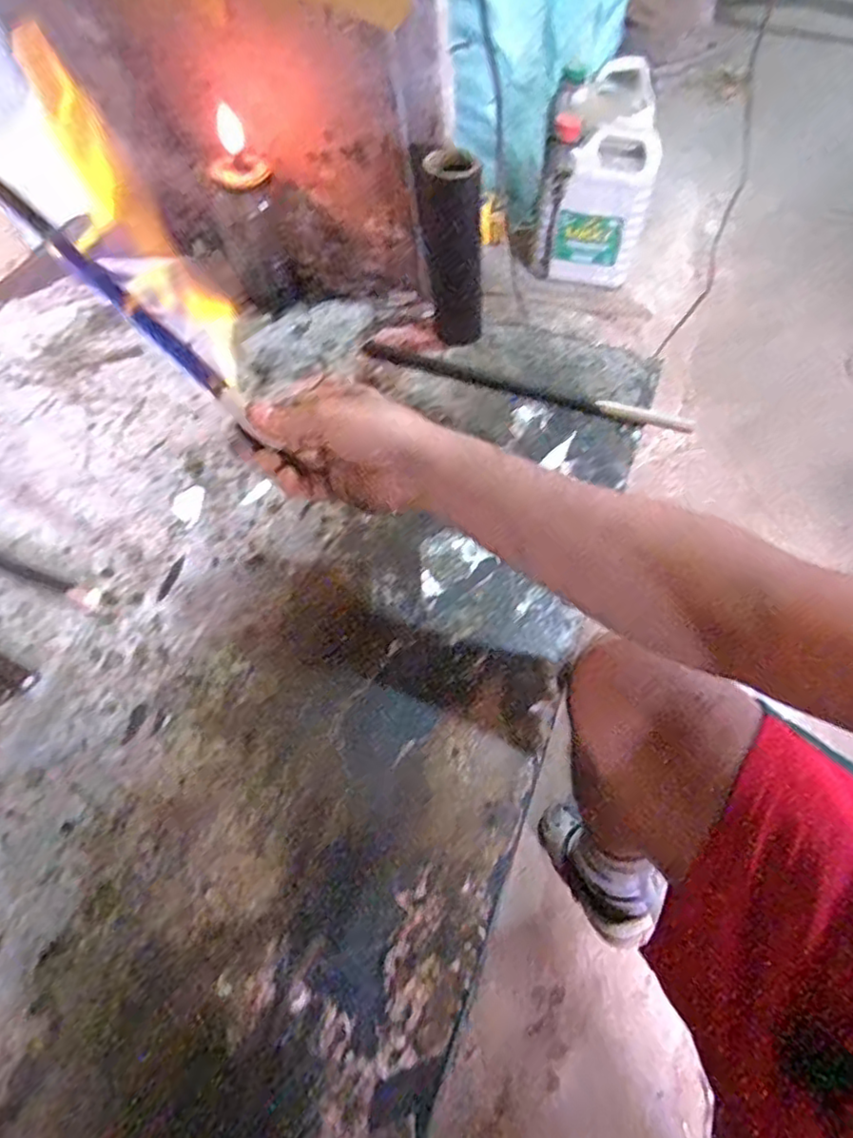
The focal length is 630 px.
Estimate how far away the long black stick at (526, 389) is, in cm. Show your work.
Endpoints: (361, 348), (692, 431)
True size ≈ 36.2 cm
Apparent size = sqrt((692 - 361)^2 + (431 - 348)^2) = 341 px
Depth = focal length * true size / apparent size = 630 * 36.2 / 341 = 66.9 cm
